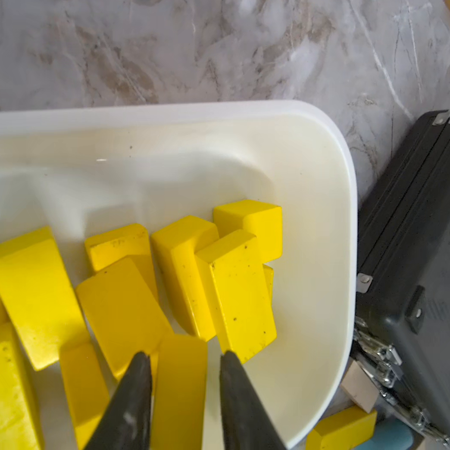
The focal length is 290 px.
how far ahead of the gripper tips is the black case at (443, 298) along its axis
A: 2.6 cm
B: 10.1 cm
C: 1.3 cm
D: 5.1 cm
B
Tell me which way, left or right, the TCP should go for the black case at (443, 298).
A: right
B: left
A
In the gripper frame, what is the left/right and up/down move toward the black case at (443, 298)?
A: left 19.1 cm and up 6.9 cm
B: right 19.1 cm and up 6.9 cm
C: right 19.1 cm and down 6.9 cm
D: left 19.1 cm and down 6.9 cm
C
